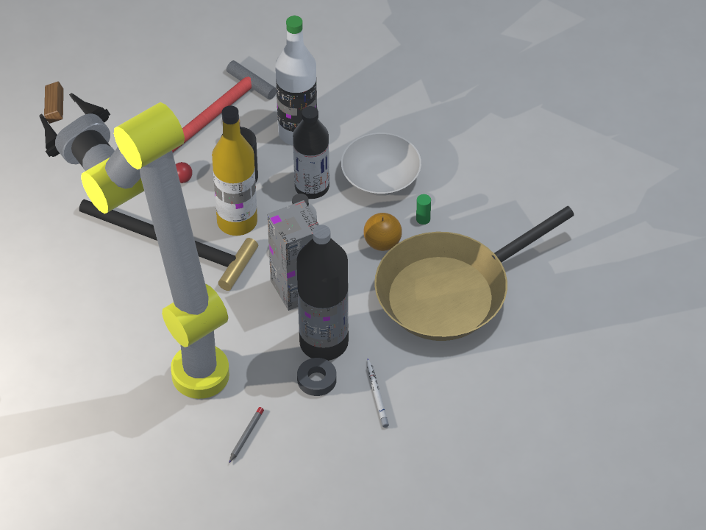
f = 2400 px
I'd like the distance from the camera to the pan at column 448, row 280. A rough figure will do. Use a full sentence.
The scene depth at the pan at column 448, row 280 is 4.4 m.
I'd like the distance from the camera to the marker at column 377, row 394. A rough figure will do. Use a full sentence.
The scene depth at the marker at column 377, row 394 is 4.2 m.
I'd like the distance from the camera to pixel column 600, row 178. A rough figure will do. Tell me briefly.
The scene depth at pixel column 600, row 178 is 4.5 m.
